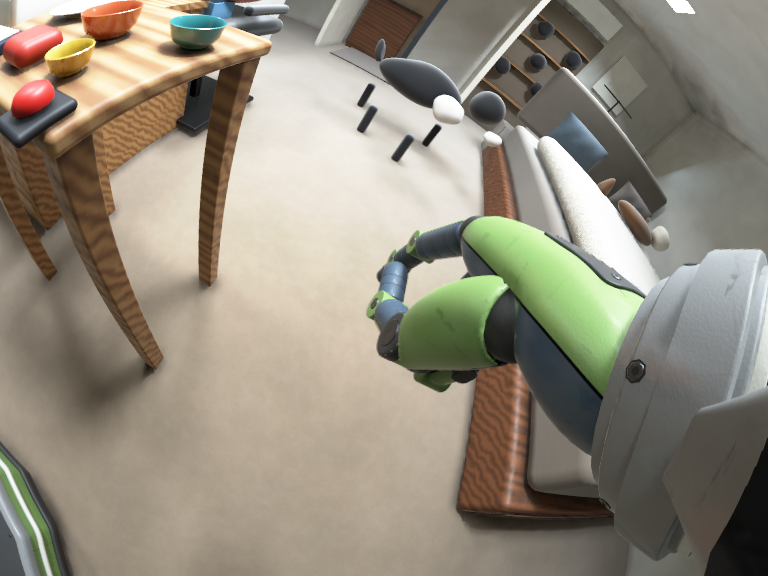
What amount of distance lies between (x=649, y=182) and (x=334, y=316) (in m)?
3.572

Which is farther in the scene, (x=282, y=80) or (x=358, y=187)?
(x=282, y=80)

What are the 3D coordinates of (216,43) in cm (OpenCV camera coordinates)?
(-24.3, -35.4, 29.4)

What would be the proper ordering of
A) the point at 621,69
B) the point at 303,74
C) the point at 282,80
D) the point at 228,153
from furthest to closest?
1. the point at 621,69
2. the point at 303,74
3. the point at 282,80
4. the point at 228,153

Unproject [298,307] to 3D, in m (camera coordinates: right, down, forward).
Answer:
(-0.300, 0.068, 1.042)

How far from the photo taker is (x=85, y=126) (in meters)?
0.155

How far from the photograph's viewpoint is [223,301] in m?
0.909

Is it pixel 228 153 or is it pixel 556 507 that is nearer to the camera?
pixel 228 153

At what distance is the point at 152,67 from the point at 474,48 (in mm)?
3996

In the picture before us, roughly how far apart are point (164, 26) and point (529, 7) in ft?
12.090

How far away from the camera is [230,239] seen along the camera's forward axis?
1.028m

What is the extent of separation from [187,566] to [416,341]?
0.971 metres

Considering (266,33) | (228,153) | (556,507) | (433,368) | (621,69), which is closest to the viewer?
(433,368)

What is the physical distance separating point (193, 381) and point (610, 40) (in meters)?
4.873

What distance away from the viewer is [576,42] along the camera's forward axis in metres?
2.265

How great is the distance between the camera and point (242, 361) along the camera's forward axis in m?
0.851

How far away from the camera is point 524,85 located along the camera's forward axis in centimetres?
292.9

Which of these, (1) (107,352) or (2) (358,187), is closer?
(1) (107,352)

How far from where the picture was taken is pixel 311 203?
4.330ft

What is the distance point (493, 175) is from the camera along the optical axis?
2264 millimetres

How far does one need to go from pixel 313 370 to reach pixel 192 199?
2.693 ft

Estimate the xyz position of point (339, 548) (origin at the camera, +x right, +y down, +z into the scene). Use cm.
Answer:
(-13.4, 78.7, 67.9)

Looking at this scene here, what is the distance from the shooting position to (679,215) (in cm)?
222.9
